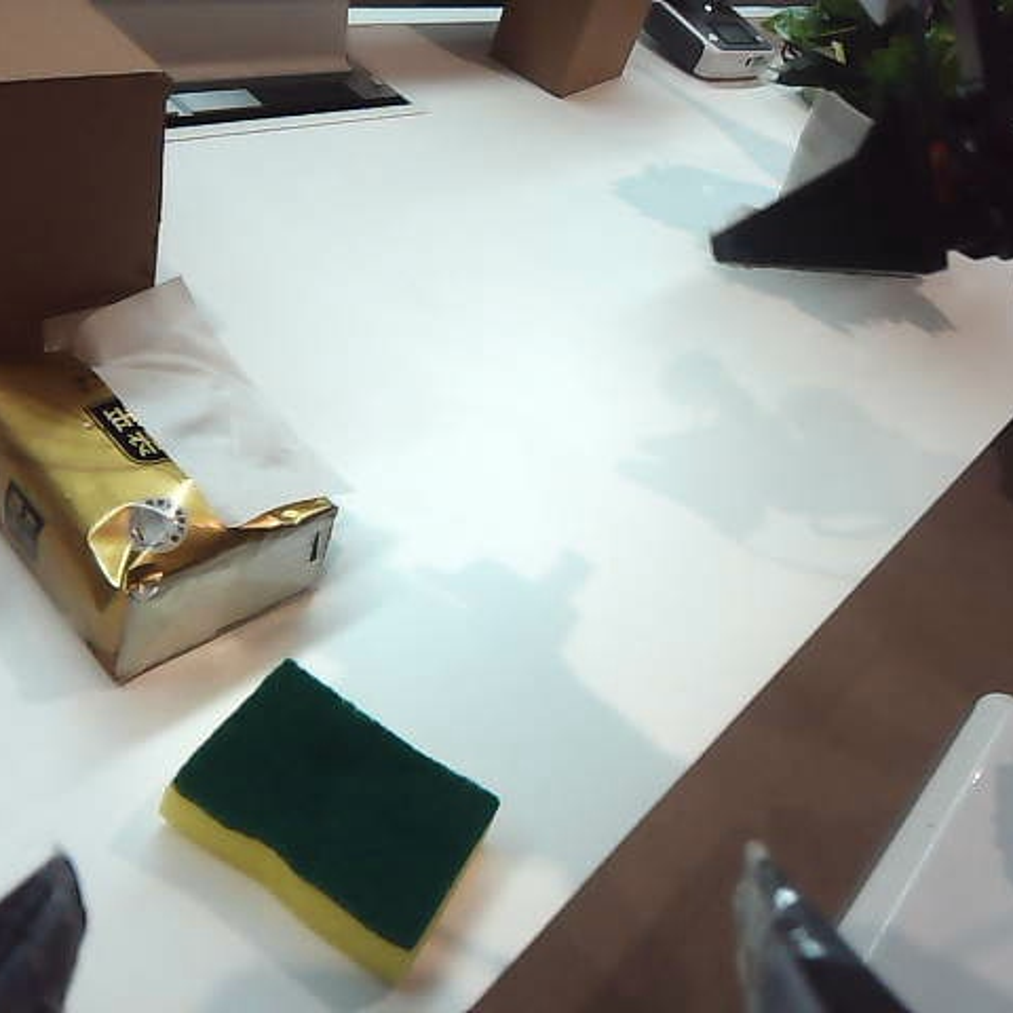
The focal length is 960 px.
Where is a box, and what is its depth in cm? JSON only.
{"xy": [564, 43], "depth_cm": 97.6}
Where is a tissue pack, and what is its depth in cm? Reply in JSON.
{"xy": [119, 537], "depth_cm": 36.0}
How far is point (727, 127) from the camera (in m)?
1.115
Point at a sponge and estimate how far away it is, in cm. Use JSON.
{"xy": [302, 792], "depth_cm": 34.4}
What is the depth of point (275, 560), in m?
0.403
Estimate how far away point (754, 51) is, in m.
1.221
